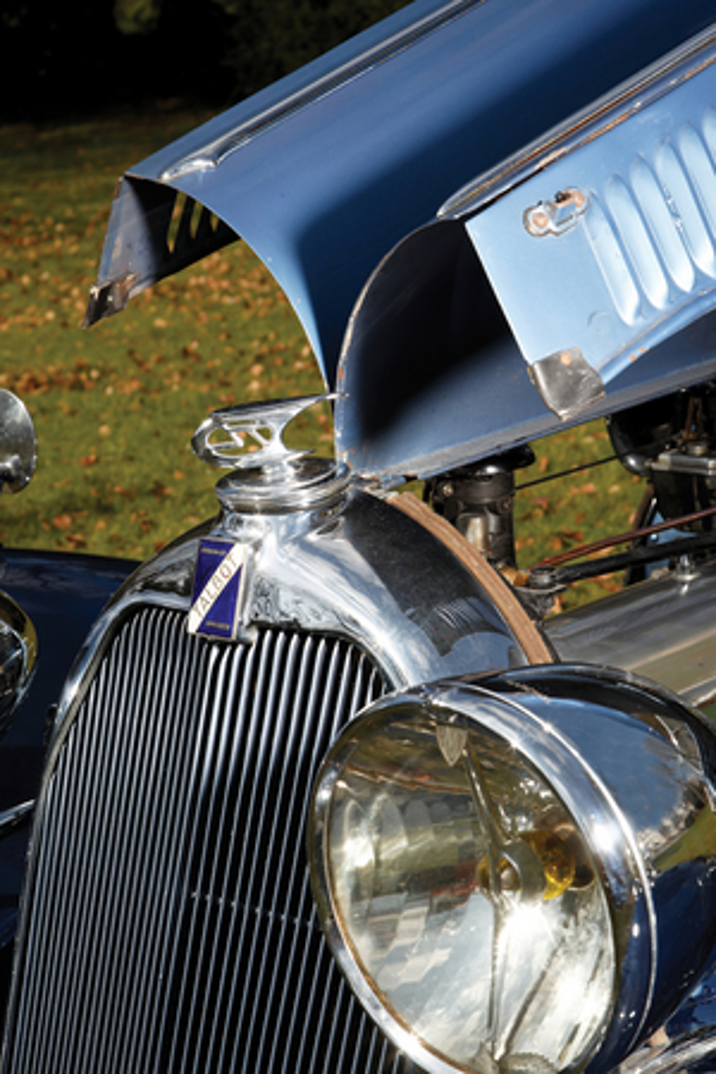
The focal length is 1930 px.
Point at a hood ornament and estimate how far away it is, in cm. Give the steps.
Position in the image: (266, 459)
Opposite edges: (199, 428), (340, 492)
Span in pixels = √((340 − 199)² + (492 − 428)²) = 155 px
Real span ≈ 10.4 cm
Depth = focal length × real span ÷ span in pixels = 1930 × 10.4 ÷ 155 = 129.5 cm
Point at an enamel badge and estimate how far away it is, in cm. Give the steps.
Position in the image: (218, 588)
Opposite edges: (213, 636), (223, 542)
Span in pixels = √((223 − 213)² + (636 − 542)²) = 95 px
Real span ≈ 6.2 cm
Depth = focal length × real span ÷ span in pixels = 1930 × 6.2 ÷ 95 = 126.0 cm
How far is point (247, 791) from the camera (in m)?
1.28
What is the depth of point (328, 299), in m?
1.57
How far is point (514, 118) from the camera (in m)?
1.55
